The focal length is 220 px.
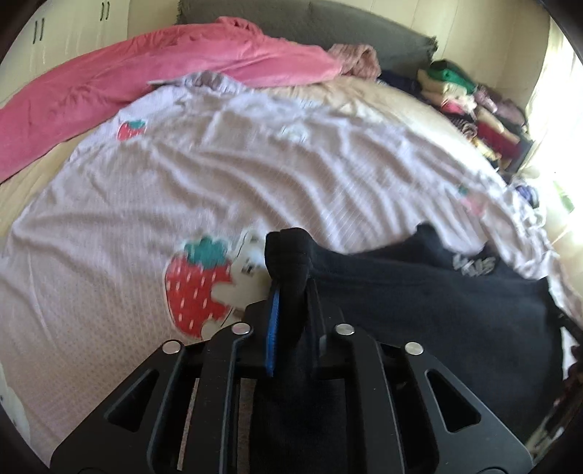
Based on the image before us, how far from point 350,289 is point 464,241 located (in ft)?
0.68

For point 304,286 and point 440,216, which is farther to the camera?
point 440,216

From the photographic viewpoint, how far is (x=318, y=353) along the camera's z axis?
0.07 meters

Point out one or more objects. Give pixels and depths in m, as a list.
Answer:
- small black garment [419, 303]: 0.129 m
- pink blanket [128, 80]: 0.323 m
- lilac bedspread [255, 175]: 0.207 m

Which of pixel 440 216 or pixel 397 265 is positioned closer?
pixel 397 265

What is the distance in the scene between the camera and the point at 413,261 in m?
0.16

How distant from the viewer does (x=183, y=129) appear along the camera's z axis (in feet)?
0.87

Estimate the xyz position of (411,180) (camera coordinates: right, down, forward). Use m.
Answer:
(0.161, -0.070, 0.264)

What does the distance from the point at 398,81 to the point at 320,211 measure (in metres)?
1.70

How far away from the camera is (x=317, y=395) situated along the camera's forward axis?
9.1 centimetres

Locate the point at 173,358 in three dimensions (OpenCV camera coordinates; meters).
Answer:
(-0.039, 0.042, 0.059)

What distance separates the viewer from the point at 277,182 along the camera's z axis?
8.00 inches

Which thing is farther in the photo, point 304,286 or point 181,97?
point 181,97

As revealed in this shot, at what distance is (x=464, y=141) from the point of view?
0.73 metres

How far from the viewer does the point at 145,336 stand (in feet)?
0.34

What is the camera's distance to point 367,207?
21.2 centimetres

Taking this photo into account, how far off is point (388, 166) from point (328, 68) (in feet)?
2.31

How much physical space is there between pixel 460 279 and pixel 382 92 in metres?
1.11
